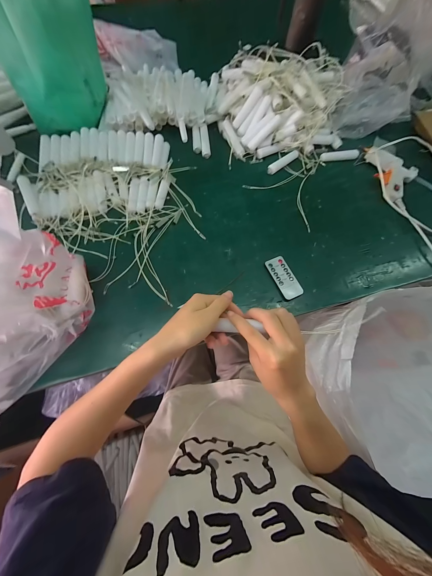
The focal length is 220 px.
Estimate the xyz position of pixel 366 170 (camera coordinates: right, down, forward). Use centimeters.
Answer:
(35.5, -27.7, 51.2)

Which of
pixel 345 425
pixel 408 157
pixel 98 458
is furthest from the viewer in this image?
pixel 98 458

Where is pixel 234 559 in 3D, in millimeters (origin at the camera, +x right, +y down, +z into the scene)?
(15, 227, 181)

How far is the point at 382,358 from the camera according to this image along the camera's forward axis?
638mm

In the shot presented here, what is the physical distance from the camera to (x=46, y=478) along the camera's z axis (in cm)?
23.3

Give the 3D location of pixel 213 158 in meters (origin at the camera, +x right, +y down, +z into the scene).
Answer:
(-0.005, -0.305, 0.509)

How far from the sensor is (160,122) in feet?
1.75

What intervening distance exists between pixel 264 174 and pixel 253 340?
0.41m

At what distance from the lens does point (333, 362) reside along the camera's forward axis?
0.38 meters

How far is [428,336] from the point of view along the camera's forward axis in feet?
1.76

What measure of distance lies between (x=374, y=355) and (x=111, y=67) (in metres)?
1.11

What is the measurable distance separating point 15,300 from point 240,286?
321mm

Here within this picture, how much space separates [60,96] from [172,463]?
71.9 cm

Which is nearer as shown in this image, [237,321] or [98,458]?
[237,321]

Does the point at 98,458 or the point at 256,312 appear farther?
the point at 98,458

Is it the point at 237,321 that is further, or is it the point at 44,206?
the point at 44,206

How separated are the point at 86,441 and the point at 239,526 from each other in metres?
0.19

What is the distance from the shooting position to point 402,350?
59.4cm

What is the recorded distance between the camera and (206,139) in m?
0.52

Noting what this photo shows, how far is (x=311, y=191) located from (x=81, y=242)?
0.50 m

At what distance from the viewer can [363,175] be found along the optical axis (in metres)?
0.50

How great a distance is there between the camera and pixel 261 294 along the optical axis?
0.40m

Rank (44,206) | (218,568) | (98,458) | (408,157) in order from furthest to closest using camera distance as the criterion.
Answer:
(98,458) > (408,157) > (44,206) > (218,568)
